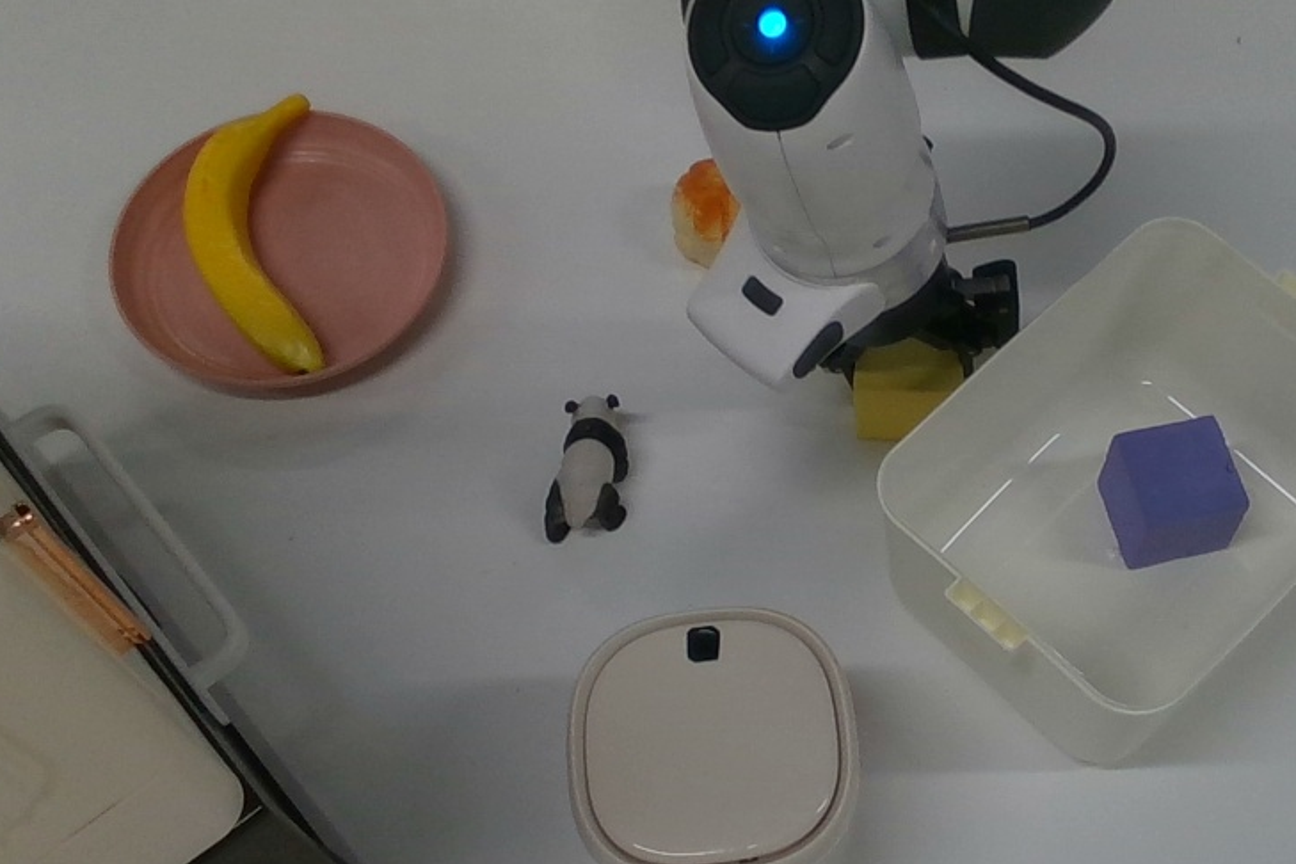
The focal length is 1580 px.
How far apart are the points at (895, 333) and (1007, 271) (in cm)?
7.9
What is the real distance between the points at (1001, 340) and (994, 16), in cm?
24.2
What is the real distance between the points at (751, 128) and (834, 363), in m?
0.293
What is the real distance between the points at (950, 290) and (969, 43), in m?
0.163
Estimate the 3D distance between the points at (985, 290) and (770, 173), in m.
0.227
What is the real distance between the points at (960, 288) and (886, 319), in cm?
6.8
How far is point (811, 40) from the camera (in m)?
0.592
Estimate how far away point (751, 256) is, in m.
0.731
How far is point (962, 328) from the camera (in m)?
0.882
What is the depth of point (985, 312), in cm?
83.8
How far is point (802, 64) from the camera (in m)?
0.592
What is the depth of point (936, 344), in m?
0.859
